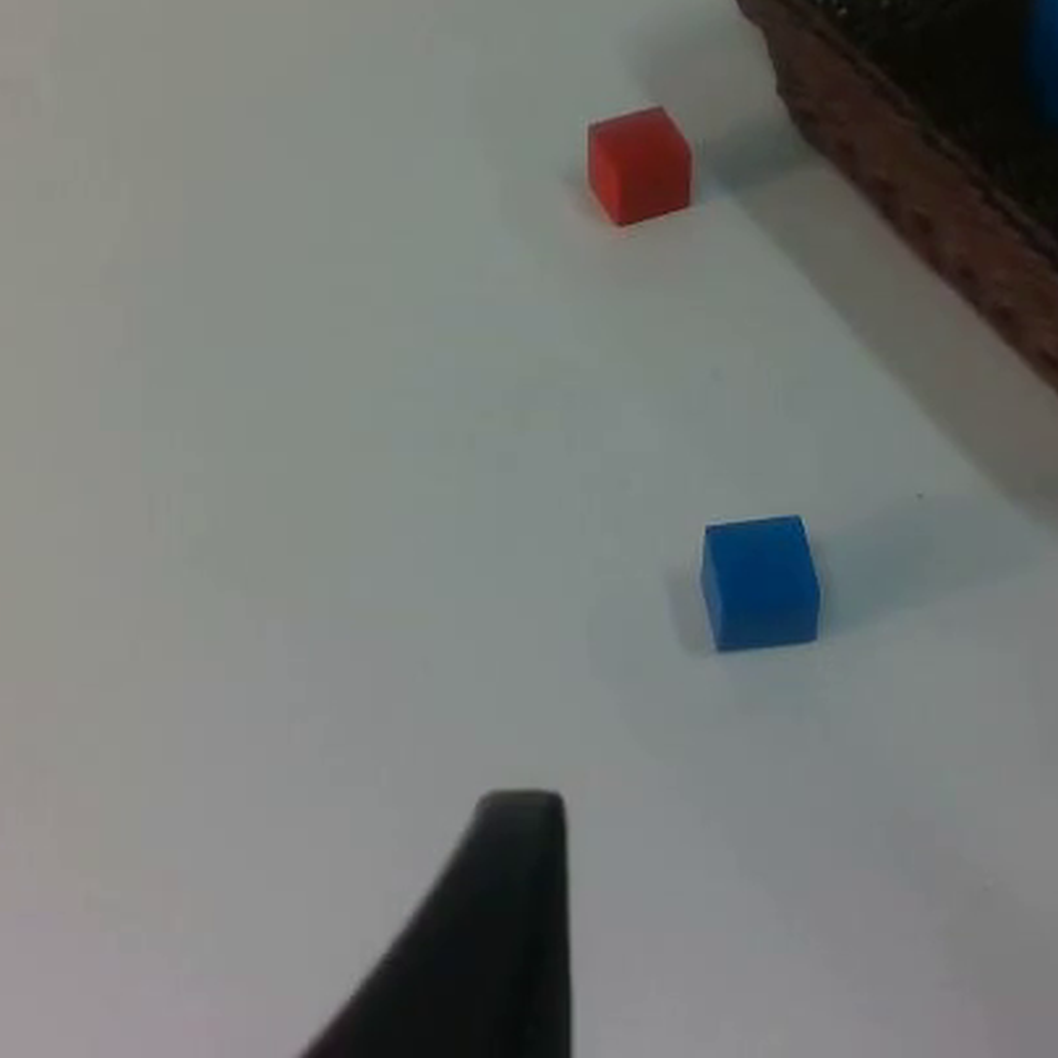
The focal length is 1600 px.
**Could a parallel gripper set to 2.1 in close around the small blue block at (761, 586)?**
Yes.

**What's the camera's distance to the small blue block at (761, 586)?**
17.6 in.

